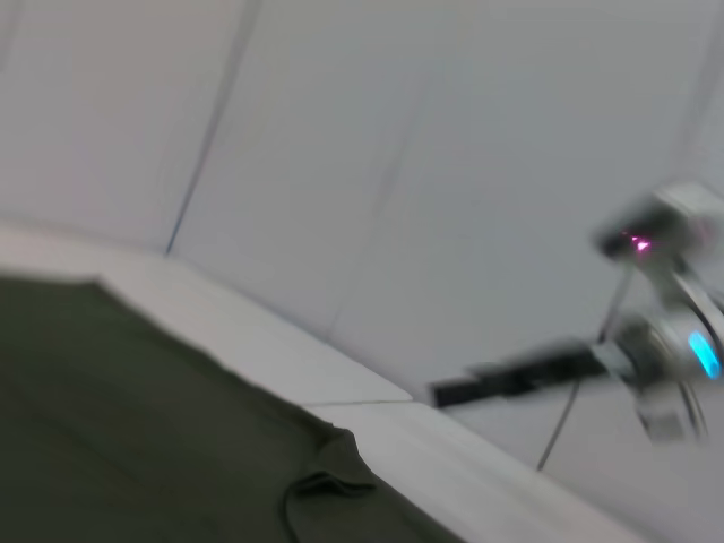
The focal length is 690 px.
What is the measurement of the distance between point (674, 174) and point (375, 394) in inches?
17.68

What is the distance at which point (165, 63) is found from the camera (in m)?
1.106

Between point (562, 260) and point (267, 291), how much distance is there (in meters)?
0.475

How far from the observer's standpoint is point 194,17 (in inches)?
43.94

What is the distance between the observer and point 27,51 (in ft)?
3.131

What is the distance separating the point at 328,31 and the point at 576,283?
549 mm

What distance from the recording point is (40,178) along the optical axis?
1.026 metres

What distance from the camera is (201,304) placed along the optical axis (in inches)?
39.72

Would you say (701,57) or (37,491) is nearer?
(37,491)

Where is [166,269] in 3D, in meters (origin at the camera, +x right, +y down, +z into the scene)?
(-0.314, -0.010, 1.158)

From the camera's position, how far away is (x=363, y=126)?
1.043m

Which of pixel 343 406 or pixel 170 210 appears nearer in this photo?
pixel 343 406

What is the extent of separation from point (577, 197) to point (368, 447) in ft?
1.387

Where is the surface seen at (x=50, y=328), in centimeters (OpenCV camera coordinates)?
(-29.3, 5.1, 67.2)

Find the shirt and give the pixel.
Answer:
(136,430)

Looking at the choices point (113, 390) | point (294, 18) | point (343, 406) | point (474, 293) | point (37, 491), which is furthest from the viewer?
point (294, 18)

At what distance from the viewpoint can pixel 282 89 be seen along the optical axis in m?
1.123

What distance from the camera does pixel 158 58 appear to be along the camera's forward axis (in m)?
1.095
